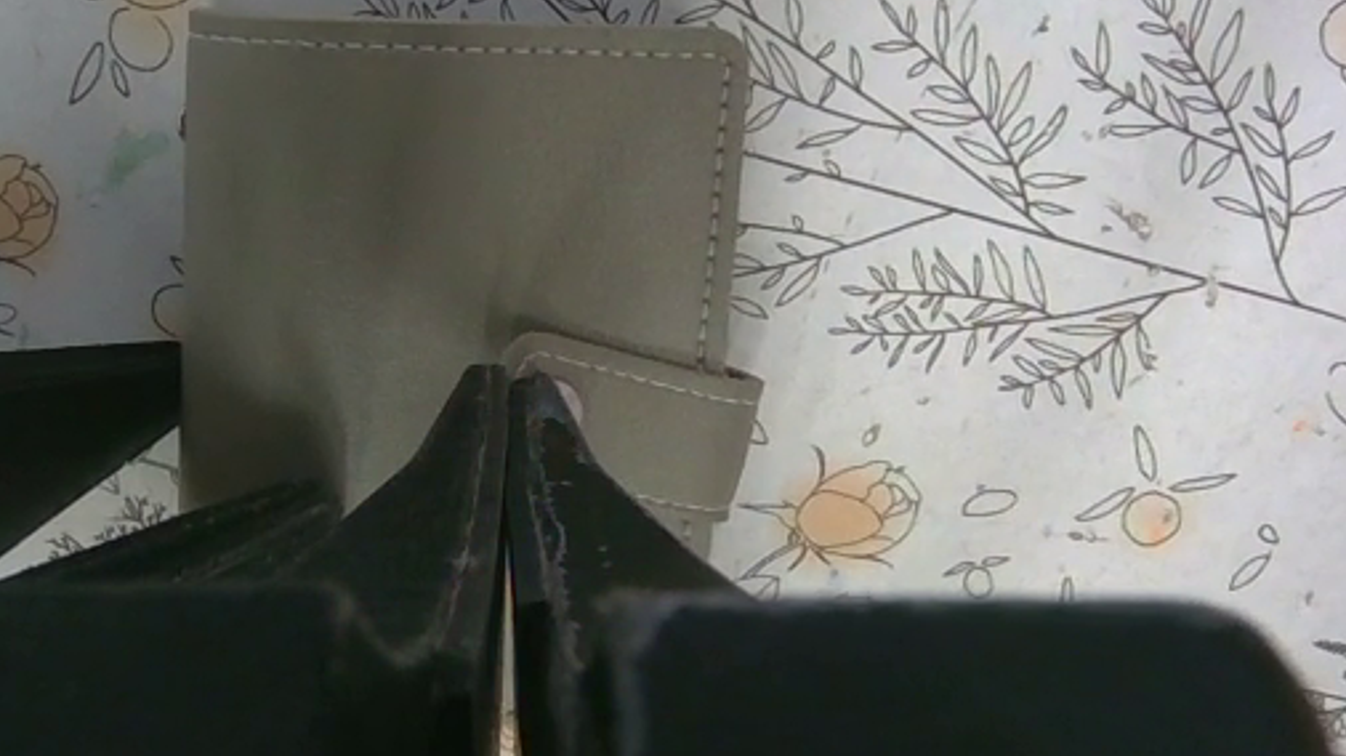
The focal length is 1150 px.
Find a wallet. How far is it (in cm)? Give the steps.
Position in the image: (461, 179)
Endpoints: (187, 270), (727, 290)
Size in pixels = sqrt((727 - 187)^2 + (290 - 270)^2) = 540 px
Real size ≈ 7.5 cm
Depth = focal length * real size / size in pixels = 1150 * 7.5 / 540 = 16.0 cm
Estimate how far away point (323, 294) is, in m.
0.16
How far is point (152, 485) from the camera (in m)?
0.18
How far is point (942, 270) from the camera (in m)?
0.17
